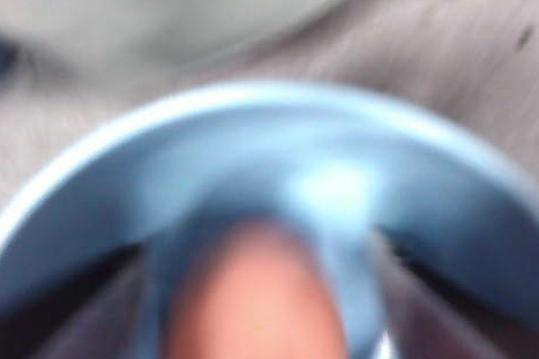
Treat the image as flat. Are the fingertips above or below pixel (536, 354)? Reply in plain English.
In the image, the fingertips are above pixel (536, 354).

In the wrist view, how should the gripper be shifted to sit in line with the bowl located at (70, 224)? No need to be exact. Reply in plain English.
Needs 39 mm to the left and 21 mm up to point at the bowl located at (70, 224).

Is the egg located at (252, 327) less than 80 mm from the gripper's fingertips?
Yes

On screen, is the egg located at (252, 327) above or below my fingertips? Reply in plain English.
The egg located at (252, 327) appears below the fingertips in the picture.

